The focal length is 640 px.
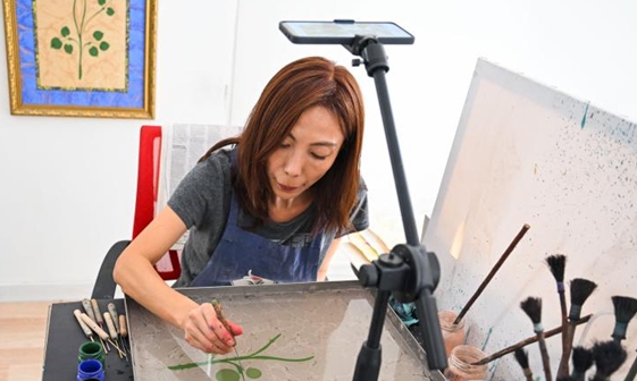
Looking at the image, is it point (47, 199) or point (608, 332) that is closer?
point (608, 332)

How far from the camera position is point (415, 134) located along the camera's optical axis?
2.76m

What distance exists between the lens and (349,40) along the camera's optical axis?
90 centimetres

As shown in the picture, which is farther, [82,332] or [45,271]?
[45,271]

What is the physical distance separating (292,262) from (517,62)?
1.59 m

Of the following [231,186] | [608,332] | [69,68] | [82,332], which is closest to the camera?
[608,332]

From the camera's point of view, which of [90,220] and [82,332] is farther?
[90,220]

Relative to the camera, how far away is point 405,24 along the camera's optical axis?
8.38 ft

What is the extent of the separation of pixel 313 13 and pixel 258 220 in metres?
1.12

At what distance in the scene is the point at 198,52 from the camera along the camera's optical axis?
236 cm

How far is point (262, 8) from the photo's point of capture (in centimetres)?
235

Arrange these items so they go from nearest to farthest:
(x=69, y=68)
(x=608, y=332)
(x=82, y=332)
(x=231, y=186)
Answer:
1. (x=608, y=332)
2. (x=82, y=332)
3. (x=231, y=186)
4. (x=69, y=68)

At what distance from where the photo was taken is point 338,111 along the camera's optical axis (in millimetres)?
1360

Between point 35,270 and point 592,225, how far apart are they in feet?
7.29

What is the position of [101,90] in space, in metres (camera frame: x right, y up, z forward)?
(-0.80, 0.37, 2.31)

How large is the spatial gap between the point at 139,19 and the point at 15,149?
673mm

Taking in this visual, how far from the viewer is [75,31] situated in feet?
7.24

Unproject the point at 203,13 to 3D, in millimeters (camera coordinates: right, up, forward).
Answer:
(-416, 641, 2309)

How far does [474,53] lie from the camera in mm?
2679

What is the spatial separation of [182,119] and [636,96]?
1881 mm

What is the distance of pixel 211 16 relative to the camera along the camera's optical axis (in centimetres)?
232

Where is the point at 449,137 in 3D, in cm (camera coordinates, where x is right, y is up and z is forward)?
(56, 22, 281)

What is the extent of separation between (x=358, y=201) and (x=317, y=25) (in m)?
0.79
